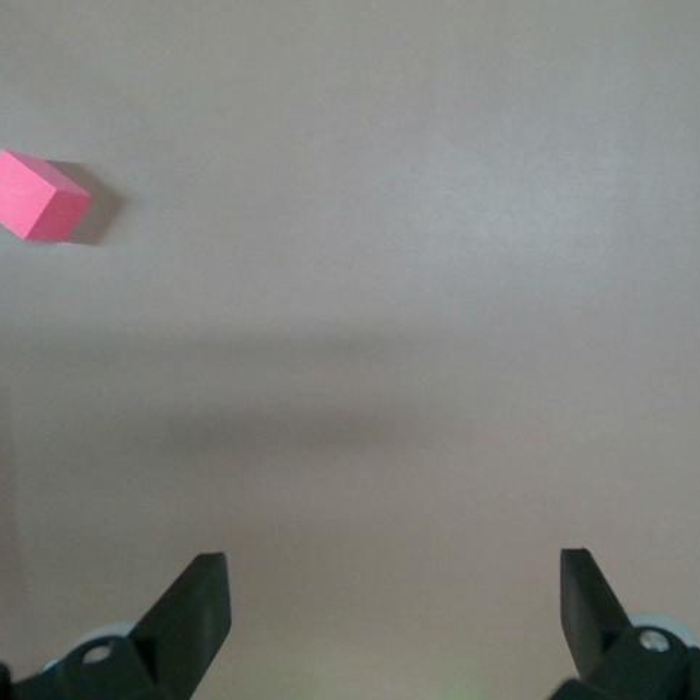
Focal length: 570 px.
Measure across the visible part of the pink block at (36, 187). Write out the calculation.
True size ~ 7.5 cm
Opposite edges: (11, 229), (51, 165)
Size in pixels = sqrt((51 - 11)**2 + (229 - 165)**2) = 75 px
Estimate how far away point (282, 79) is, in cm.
56.2
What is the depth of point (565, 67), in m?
0.564
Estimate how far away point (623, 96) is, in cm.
56.9
